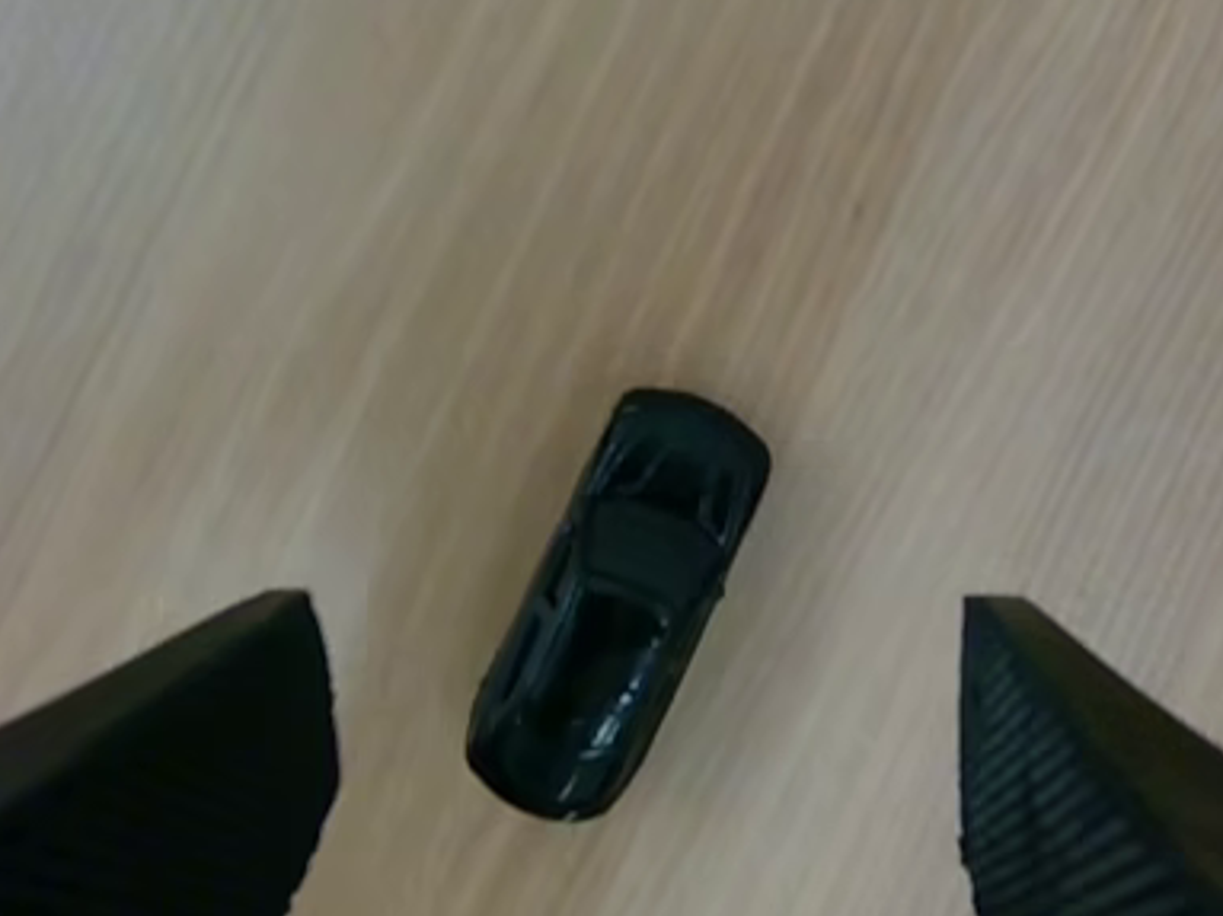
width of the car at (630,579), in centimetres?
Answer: about 2.7 cm
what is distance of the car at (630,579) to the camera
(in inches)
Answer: about 7.4 in
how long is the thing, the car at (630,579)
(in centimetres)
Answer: about 6.7 cm
